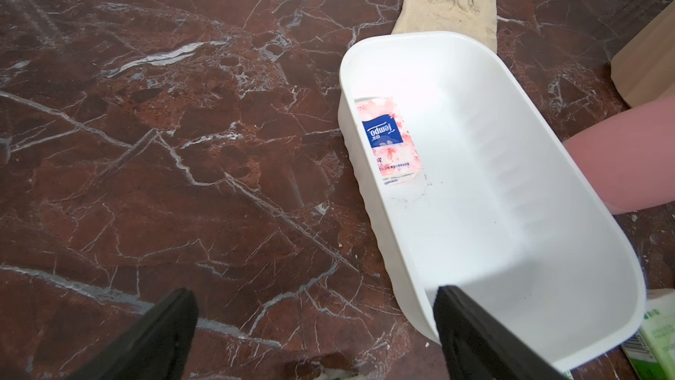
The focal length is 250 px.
- the white shallow plastic tub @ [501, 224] left or right of hand: right
- axial distance tip to the white shallow plastic tub (cm): 12.0
